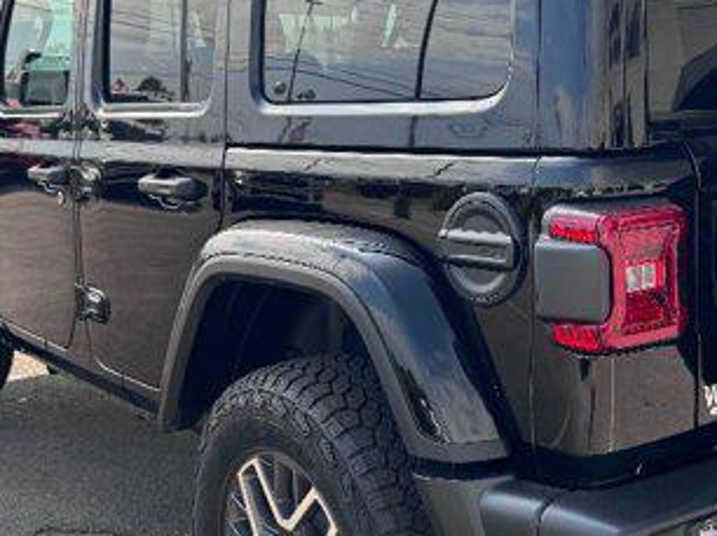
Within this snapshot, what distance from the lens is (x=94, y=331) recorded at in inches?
143

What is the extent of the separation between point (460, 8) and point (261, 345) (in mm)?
1060

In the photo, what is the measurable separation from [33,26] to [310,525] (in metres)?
2.36

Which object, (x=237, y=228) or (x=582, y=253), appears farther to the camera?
(x=237, y=228)

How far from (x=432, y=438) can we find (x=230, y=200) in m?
0.95

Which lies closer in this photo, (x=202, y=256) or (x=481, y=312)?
(x=481, y=312)

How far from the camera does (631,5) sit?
2.04 m

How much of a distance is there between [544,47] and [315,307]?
3.30 feet

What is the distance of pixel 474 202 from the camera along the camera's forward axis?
2126 mm

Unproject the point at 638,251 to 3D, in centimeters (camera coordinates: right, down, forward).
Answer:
(49, -3, 199)

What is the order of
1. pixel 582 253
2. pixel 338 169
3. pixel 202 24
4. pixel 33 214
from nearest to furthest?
pixel 582 253 < pixel 338 169 < pixel 202 24 < pixel 33 214

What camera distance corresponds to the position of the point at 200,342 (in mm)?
2857

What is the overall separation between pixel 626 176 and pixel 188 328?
1.23m

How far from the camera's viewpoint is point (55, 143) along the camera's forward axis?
3.76 m

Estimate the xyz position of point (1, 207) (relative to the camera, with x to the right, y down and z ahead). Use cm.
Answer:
(-124, -21, 419)

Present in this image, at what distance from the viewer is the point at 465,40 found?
224 cm

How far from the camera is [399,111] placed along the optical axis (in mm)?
2357

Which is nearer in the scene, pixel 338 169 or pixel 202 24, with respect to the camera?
pixel 338 169

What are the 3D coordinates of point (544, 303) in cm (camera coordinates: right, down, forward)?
(32, 6, 200)

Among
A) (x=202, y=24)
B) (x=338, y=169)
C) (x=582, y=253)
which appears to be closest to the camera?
(x=582, y=253)

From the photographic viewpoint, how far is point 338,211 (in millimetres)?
2486

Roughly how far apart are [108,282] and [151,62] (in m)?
0.66

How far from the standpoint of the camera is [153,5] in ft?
10.9
